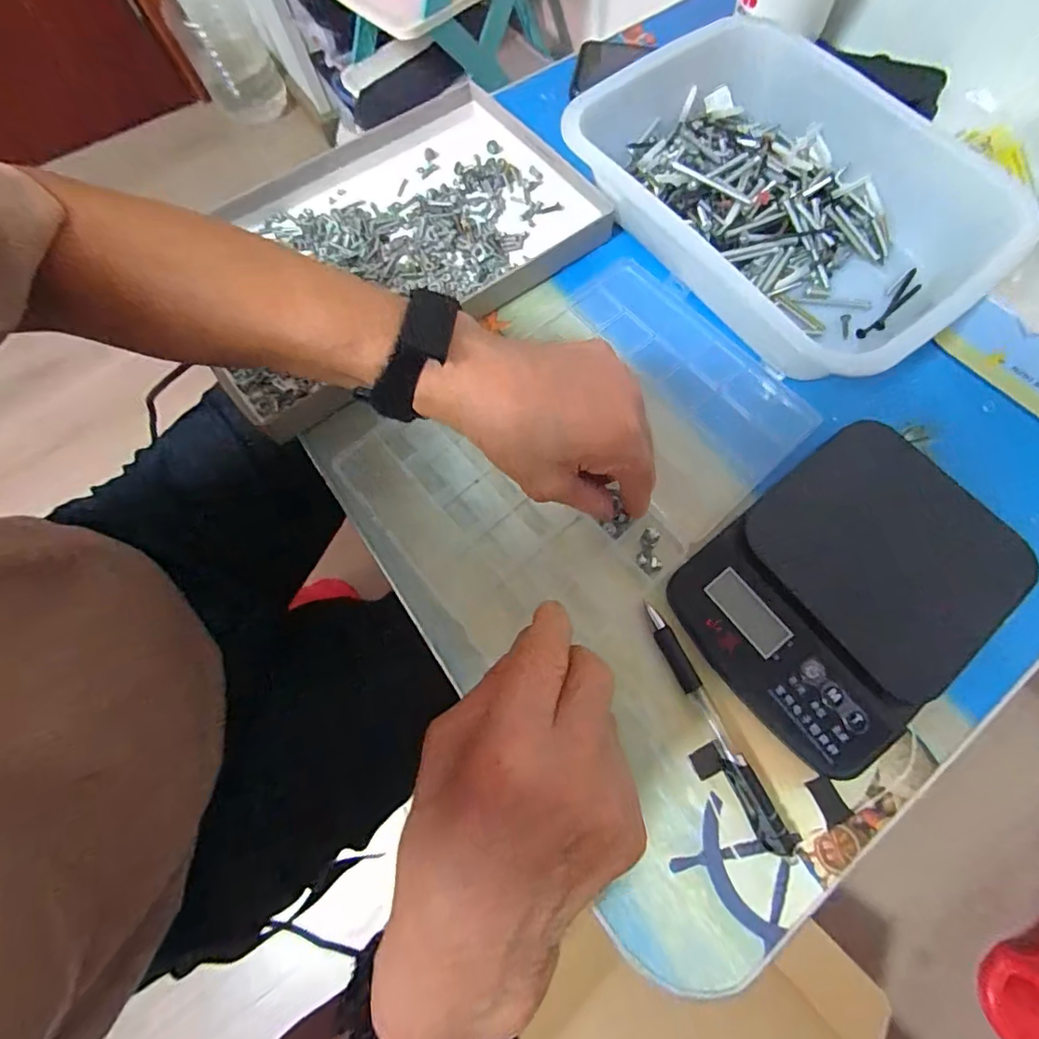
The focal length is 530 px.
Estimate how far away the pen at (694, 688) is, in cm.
28.7
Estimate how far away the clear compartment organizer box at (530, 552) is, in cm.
35.1
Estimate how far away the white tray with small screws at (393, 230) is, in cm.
39.7
